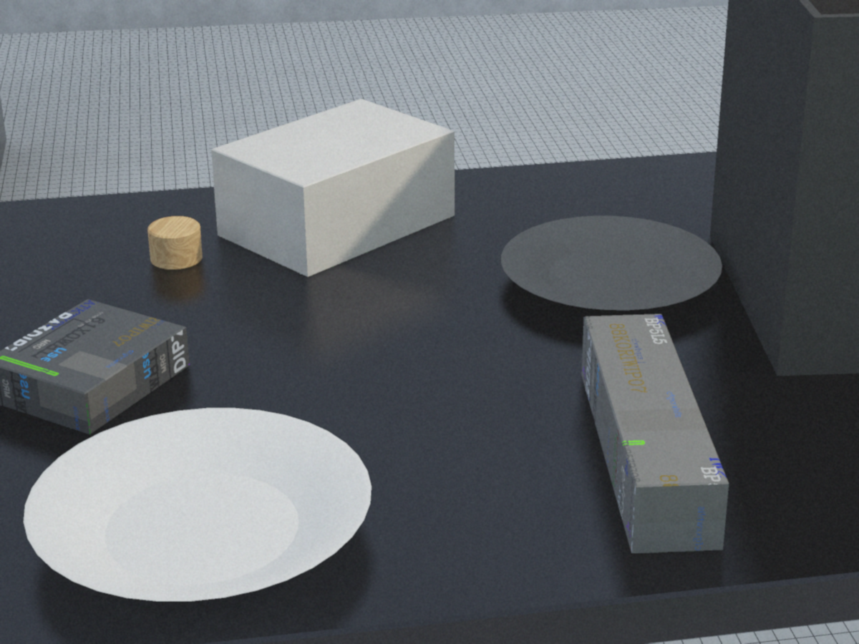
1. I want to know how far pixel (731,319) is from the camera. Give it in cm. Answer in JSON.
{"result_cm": 103.2}
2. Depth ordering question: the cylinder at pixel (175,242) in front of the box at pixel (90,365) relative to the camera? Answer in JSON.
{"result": false}
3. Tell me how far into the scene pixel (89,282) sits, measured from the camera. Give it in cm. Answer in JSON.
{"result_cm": 108.8}
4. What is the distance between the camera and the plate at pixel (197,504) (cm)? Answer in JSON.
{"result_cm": 84.4}
